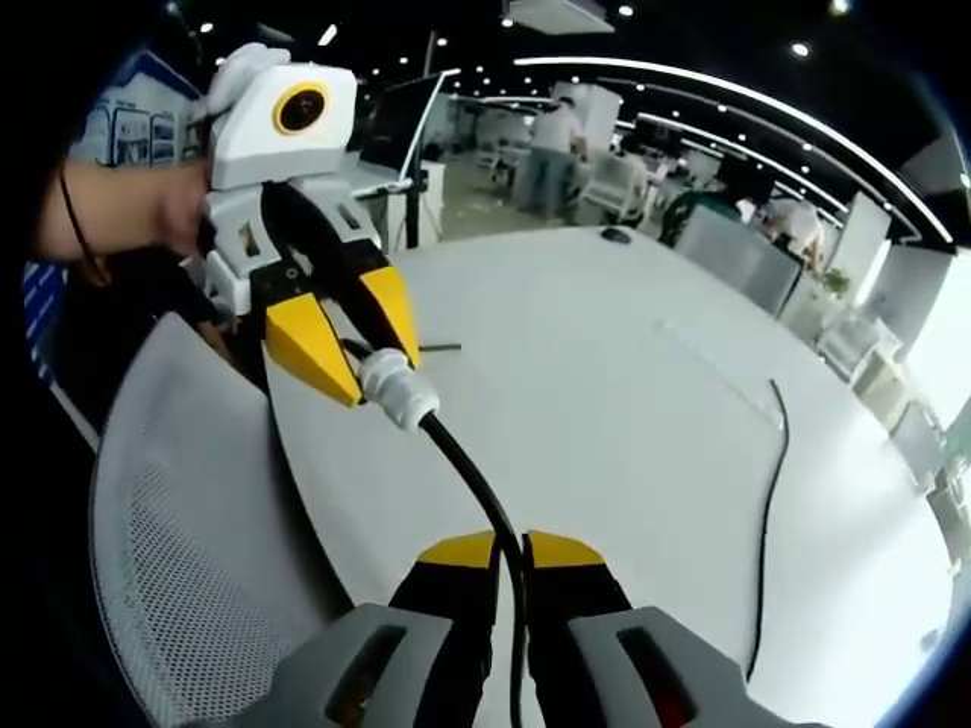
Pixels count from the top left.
the gland depth from viewpoint: 4 inches.
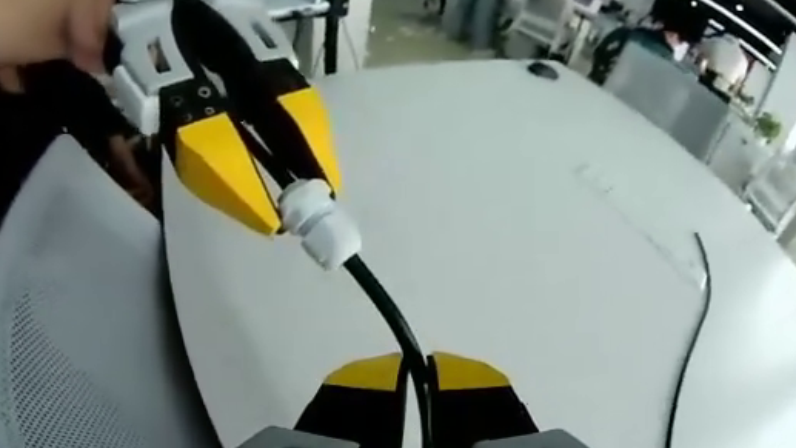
the ribbed white plug depth from viewpoint: 4 inches.
